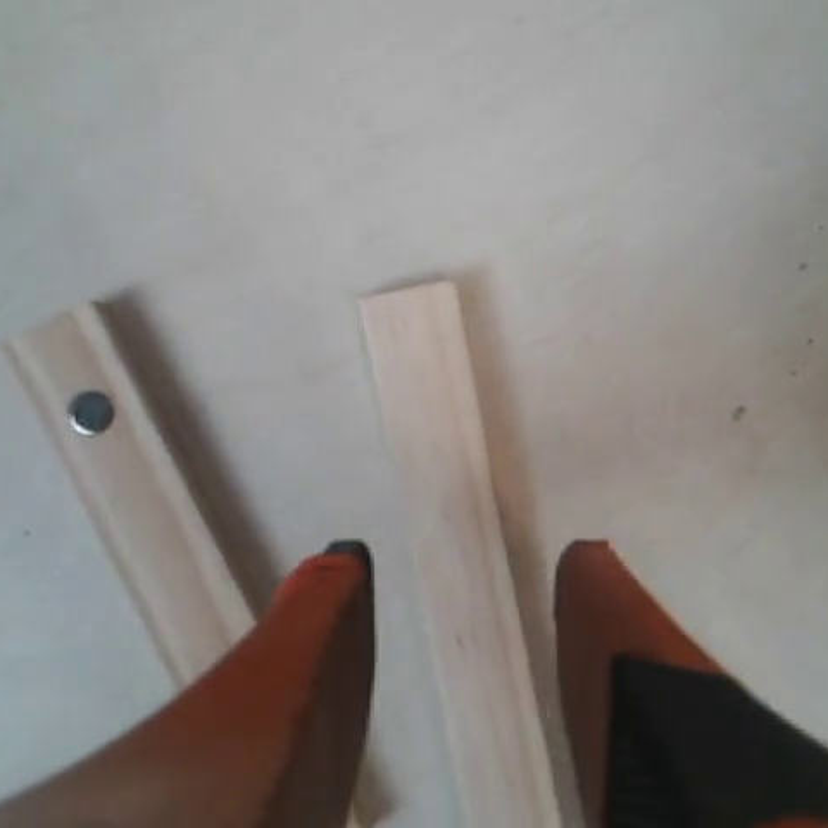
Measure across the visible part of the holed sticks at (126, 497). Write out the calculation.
Actual size ≈ 1.8 cm
Edges: (92, 515), (180, 470)
Size in the image = √((180 - 92)² + (515 - 470)²) = 99 px
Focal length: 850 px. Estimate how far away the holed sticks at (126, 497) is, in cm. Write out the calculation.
Depth = focal length · actual size / size in the image = 850 · 1.8 / 99 = 15.5 cm
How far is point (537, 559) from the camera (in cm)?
10.8
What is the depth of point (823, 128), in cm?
15.9
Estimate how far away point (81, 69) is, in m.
0.151
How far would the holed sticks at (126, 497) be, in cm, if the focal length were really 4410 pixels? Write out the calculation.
Depth = focal length · actual size / size in the image = 4410 · 1.8 / 99 = 80.2 cm
